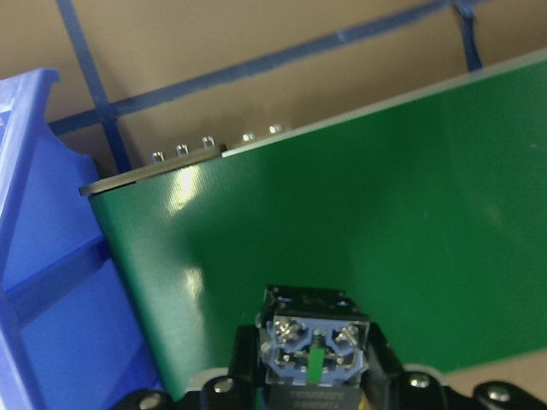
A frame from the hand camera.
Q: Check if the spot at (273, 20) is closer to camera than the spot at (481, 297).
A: no
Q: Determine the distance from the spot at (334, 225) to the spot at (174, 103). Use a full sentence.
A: Going straight from the spot at (334, 225) to the spot at (174, 103) covers 14.3 cm.
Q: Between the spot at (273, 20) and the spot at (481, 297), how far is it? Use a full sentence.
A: The actual distance between the spot at (481, 297) and the spot at (273, 20) is close to 20.9 cm.
